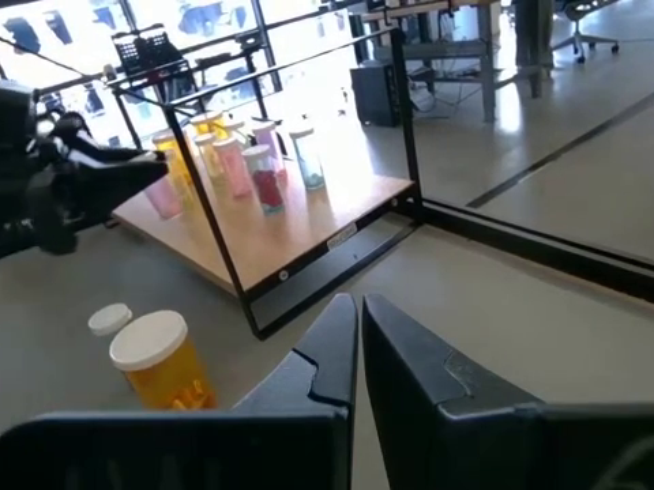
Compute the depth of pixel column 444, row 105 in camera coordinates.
350.0 cm
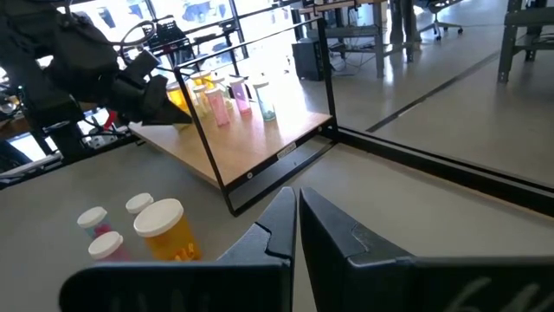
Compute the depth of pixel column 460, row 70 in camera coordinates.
270.6 cm
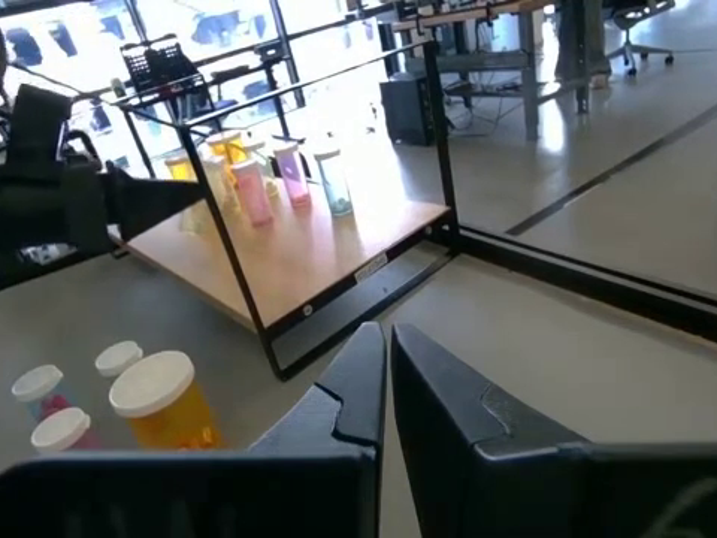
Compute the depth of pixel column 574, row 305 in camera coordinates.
34.3 cm
